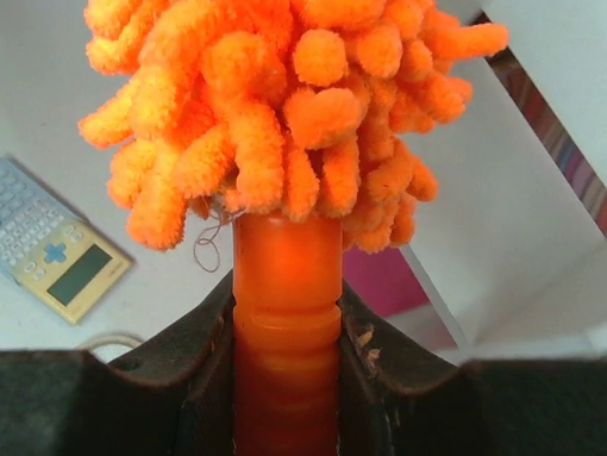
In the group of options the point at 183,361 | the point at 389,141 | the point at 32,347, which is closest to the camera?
the point at 183,361

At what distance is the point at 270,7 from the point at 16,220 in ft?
1.426

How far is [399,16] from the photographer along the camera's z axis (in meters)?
0.089

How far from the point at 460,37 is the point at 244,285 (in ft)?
0.243

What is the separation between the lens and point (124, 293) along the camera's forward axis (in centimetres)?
45.4

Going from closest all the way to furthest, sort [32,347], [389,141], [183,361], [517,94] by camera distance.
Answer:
[183,361]
[389,141]
[517,94]
[32,347]

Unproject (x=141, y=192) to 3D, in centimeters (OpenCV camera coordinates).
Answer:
(-3.1, -0.7, 8.8)

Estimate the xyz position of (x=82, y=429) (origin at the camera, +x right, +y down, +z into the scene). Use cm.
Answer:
(-1.8, 1.7, 3.8)

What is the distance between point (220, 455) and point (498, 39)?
0.109 meters

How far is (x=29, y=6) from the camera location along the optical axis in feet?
1.690

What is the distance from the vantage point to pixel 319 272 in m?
0.102

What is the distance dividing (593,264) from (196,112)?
29.5 centimetres

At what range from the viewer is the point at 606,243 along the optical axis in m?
0.323

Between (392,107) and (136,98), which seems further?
(392,107)

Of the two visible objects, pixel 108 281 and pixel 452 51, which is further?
pixel 108 281

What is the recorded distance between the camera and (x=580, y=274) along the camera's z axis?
0.292m

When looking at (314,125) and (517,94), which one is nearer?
(314,125)

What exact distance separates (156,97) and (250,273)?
1.67 inches

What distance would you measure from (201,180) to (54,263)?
409 millimetres

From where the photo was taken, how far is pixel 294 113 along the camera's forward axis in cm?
8.5

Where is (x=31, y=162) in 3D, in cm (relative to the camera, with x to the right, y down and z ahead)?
(-27.3, -6.6, 46.4)

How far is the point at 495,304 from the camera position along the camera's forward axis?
289 mm

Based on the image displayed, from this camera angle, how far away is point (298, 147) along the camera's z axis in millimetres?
88
